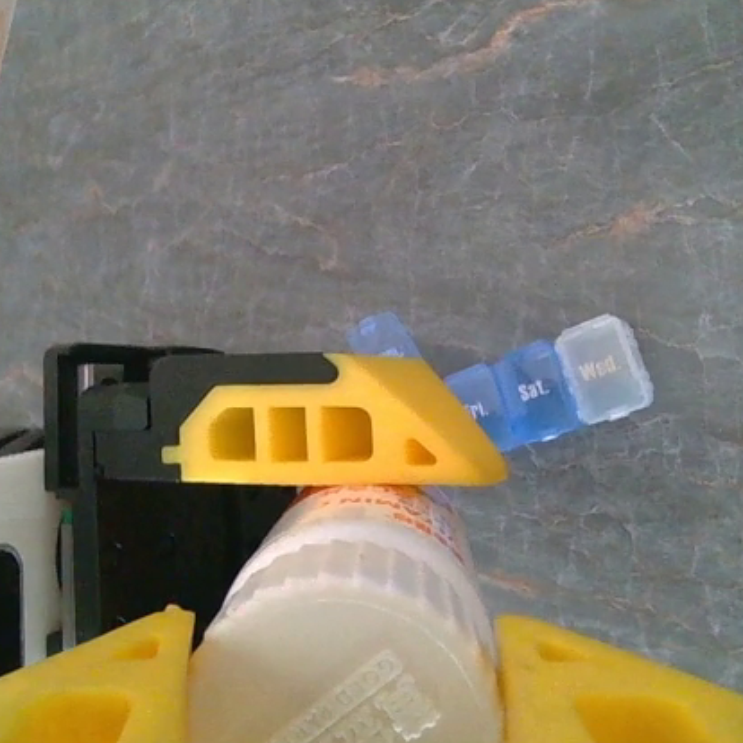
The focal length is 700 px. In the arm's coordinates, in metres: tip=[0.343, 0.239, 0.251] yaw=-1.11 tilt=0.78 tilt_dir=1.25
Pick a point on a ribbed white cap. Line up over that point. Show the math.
Ribbed white cap: at (347, 690)
Going straight down, the gripper lands at: (356, 651)
Error right in the picture ≈ 0.007 m
Error up in the picture ≈ 0.000 m
Picture right, in the arm's axes = (cos(yaw), sin(yaw)) = (cos(-1.11), sin(-1.11)) = (0.445, -0.896)
Picture up, in the arm's axes = (-sin(yaw), cos(yaw)) = (0.896, 0.445)
Move = error right × picture right + error up × picture up = 0.007 × (0.445, -0.896) + 0.000 × (0.896, 0.445) = (0.003, -0.006) m
New position = tip + move = (0.343, 0.239) + (0.003, -0.006) = (0.346, 0.233) m
Distance to move = √(0.003² + (-0.006)²) = 0.007 m
Lined up to begin with (within 0.02 m)? 0.007 < 0.02, so yes
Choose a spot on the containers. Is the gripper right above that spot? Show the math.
Containers: at (535, 392)
Going straight down, the gripper lands at: (356, 651)
Error right in the picture ≈ -0.053 m (as if seen from straight overhead; perspective puts the point's pixel right of the landing spot)
Error up in the picture ≈ 0.045 m
Picture right, in the arm's axes = (cos(yaw), sin(yaw)) = (cos(-1.11), sin(-1.11)) = (0.445, -0.896)
Picture up, in the arm's axes = (-sin(yaw), cos(yaw)) = (0.896, 0.445)
Move = error right × picture right + error up × picture up = -0.053 × (0.445, -0.896) + 0.045 × (0.896, 0.445) = (0.017, 0.068) m
New position = tip + move = (0.343, 0.239) + (0.017, 0.068) = (0.360, 0.307) m
Distance to move = √(0.017² + 0.068²) = 0.070 m
Lined up (within 0.02 m)? 0.070 ≥ 0.02, so no
